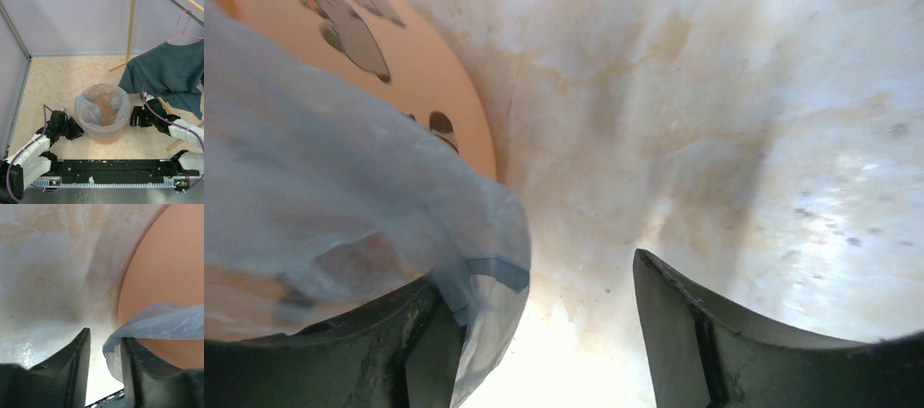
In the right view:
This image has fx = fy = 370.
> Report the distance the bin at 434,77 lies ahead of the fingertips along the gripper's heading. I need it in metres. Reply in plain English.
The forward offset of the bin at 434,77 from the gripper's fingertips along the tool axis is 0.059 metres.
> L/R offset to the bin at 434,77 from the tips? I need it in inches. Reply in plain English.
Lining my fingers up with the bin at 434,77 takes a sideways move of 2.0 inches left.
